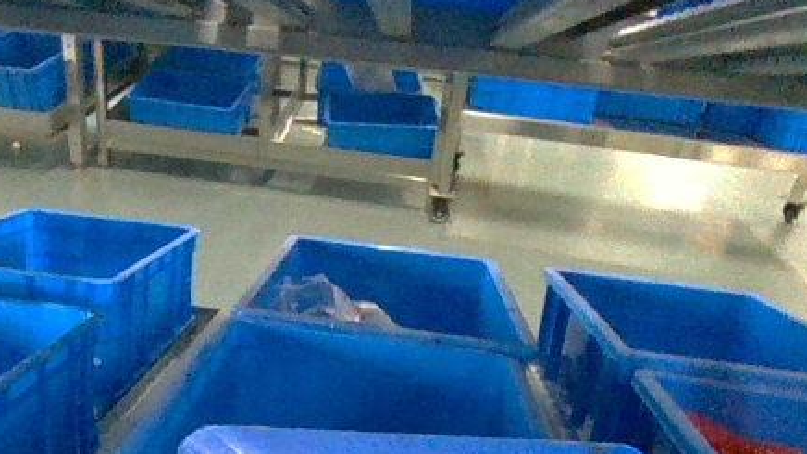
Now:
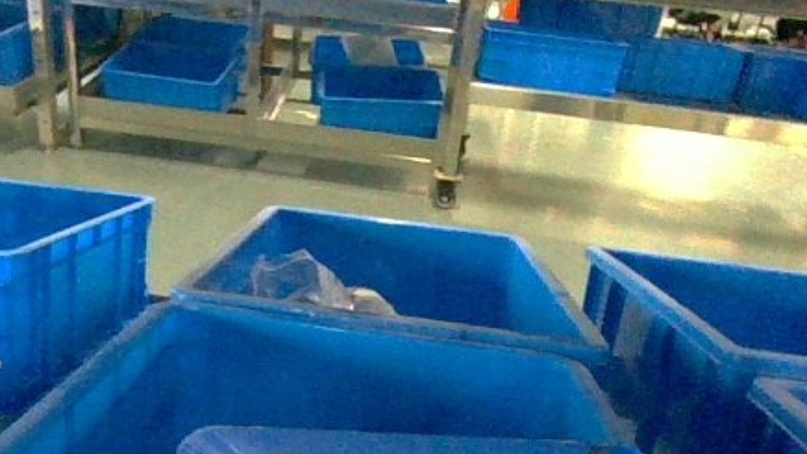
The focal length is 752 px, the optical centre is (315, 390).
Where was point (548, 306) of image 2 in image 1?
[502, 317]
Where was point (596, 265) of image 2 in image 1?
[550, 283]
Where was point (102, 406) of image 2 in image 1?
[202, 387]
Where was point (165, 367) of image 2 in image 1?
[231, 363]
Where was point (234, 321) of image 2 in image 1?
[277, 331]
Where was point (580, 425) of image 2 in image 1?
[511, 401]
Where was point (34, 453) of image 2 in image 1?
[175, 412]
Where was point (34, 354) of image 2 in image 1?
[121, 354]
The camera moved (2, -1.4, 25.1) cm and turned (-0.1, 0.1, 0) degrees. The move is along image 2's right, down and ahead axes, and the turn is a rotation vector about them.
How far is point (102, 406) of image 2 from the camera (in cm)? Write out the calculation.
Match in image 1: (202, 387)
Lens distortion: small
Without the rotation = (202, 387) rotated by (0.1, -0.1, 0) degrees = (201, 386)
Disparity in x = 201 − 102 = 99 px
Pixels from centre = 201 − 315 = -114 px
Depth = (focal length × move right − pixels from centre × move ahead) / disparity = (752 × 2 − (-114) × 25.1) / 99 = (1504 − (-2861.4)) / 99 = 4365.4 / 99 = 44.1 cm
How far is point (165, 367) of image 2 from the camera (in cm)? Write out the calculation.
Match in image 1: (231, 363)
Lens distortion: small
Without the rotation = (231, 363) rotated by (0.1, -0.1, 0) degrees = (230, 362)
Disparity in x = 230 − 165 = 65 px
Pixels from centre = 230 − 315 = -85 px
Depth = (focal length × move right − pixels from centre × move ahead) / disparity = (752 × 2 − (-85) × 25.1) / 65 = (1504 − (-2133.5)) / 65 = 3637.5 / 65 = 56.0 cm
